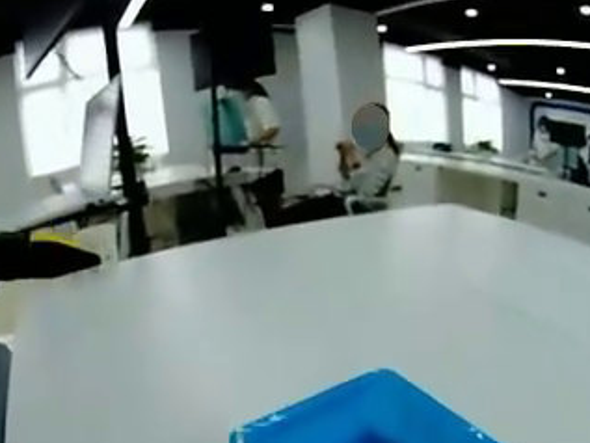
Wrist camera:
(1) Pixel (402, 356) is how far from the camera? A rough figure will do. Tell me briefly.
Solution: I'd say 36 cm.
(2) Pixel (107, 311) is how far from the camera? A rough figure will do. Tell me briefly.
Solution: I'd say 46 cm.
(3) Pixel (533, 384) is how far from the camera? A rough figure will do. Tell me briefly.
Solution: I'd say 30 cm.
(4) Pixel (313, 267) is how far from the camera? A rough figure will do. Tell me briefly.
Solution: I'd say 61 cm.
(5) Pixel (166, 144) is how far from the camera? A rough figure will do. Tell me briefly.
Solution: I'd say 415 cm.
(6) Pixel (295, 144) is how far from the camera? A rough figure will do. Tell me briefly.
Solution: I'd say 482 cm.
(7) Estimate the distance between the camera and pixel (187, 237). A rough figure will do. Tell me briefly.
Solution: Its depth is about 270 cm.
(8) How far off is pixel (533, 384) from pixel (187, 237)? A rough figure will do. Tell me briefly.
Solution: 260 cm
